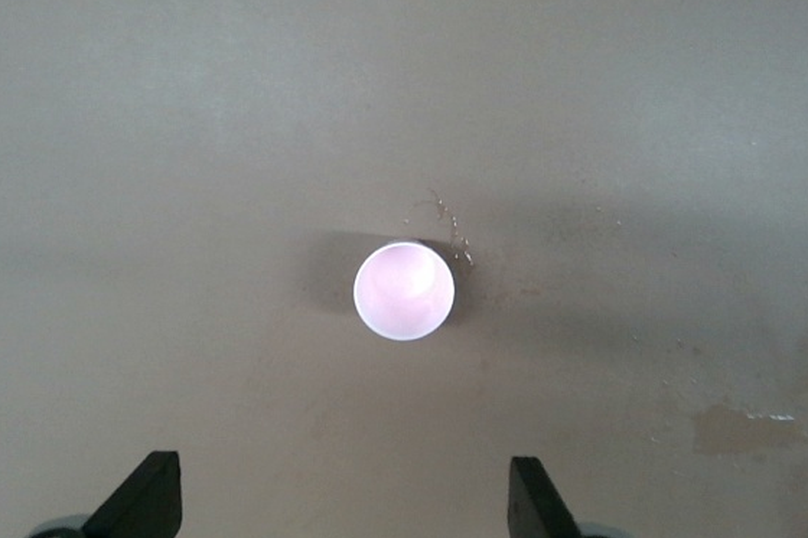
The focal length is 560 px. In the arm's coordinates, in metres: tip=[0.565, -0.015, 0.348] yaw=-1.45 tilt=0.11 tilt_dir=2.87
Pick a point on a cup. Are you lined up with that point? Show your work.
Cup: pixel (406, 292)
Going straight down, the gripper lands at: (385, 273)
Offset right in the image ≈ 0.018 m
Offset up in the image ≈ -0.017 m
Image right, in the arm's axes = (cos(yaw), sin(yaw)) = (cos(-1.45), sin(-1.45)) = (0.121, -0.993)
Image up, in the arm's axes = (-sin(yaw), cos(yaw)) = (0.993, 0.121)
Move = offset right × image right + offset up × image up = 0.018 × (0.121, -0.993) + (-0.017) × (0.993, 0.121) = (-0.015, -0.020) m
Goal = tip + move = (0.565, -0.015) + (-0.015, -0.020) = (0.550, -0.035) m
Distance to move = √((-0.015)² + (-0.020)²) = 0.025 m
Lined up (within 0.02 m)? 0.025 ≥ 0.02, so no
